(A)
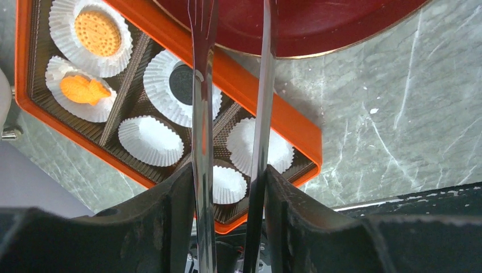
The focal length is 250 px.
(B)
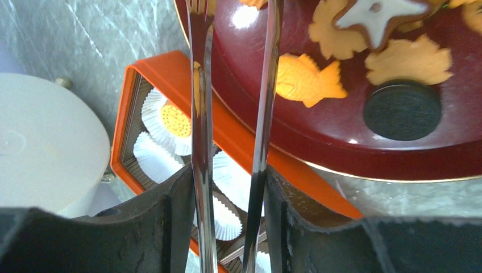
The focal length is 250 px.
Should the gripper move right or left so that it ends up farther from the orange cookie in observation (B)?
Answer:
Left
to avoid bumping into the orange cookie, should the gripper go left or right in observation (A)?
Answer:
Right
